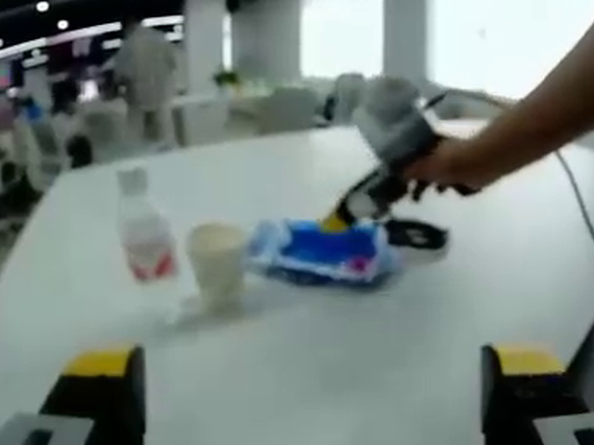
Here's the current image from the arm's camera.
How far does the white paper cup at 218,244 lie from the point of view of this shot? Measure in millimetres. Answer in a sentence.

Seen from the camera, the white paper cup at 218,244 lies at a depth of 338 mm.

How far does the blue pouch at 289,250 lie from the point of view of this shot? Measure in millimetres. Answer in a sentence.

Seen from the camera, the blue pouch at 289,250 lies at a depth of 450 mm.

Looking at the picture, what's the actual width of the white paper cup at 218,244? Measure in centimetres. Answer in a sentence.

The breadth of the white paper cup at 218,244 is about 5.4 cm.

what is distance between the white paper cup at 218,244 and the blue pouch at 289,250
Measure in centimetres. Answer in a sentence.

A string stretched from the white paper cup at 218,244 to the blue pouch at 289,250 would measure 13.3 cm.

